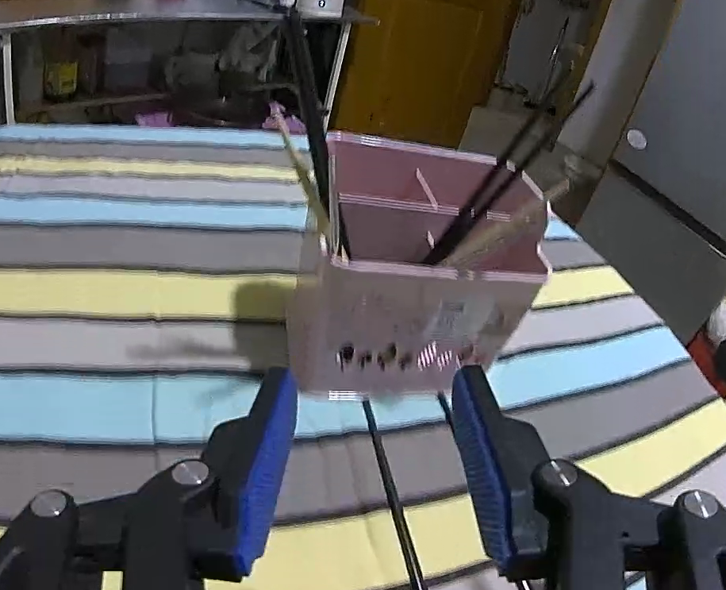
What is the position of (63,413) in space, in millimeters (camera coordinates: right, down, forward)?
(-181, 75, 250)

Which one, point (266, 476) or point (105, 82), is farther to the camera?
point (105, 82)

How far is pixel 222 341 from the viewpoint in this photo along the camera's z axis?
0.33 metres

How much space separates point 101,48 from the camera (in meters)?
1.20

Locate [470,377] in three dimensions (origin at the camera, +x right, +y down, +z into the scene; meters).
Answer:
(0.025, 0.020, 0.113)

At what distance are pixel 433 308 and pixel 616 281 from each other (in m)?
0.33

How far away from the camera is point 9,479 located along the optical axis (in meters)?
0.21

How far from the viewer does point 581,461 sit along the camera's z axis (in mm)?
316

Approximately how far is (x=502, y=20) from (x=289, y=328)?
2.08 meters

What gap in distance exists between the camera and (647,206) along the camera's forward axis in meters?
1.12

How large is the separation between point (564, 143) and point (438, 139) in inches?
52.70

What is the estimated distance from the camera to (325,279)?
0.859ft

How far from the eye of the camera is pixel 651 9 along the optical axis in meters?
2.16

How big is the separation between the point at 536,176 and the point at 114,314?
2.64m

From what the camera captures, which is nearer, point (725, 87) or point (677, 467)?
point (677, 467)

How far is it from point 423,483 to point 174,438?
151 mm

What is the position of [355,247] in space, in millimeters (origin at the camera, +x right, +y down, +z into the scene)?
(-5, -29, 295)

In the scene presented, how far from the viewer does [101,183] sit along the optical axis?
0.43 metres

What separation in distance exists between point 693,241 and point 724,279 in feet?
0.44

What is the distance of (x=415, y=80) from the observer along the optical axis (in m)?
1.82

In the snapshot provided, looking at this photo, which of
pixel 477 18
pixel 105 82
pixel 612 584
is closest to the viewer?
pixel 612 584

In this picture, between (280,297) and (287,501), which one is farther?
(280,297)

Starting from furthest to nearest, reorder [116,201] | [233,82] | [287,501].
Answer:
[233,82] → [116,201] → [287,501]
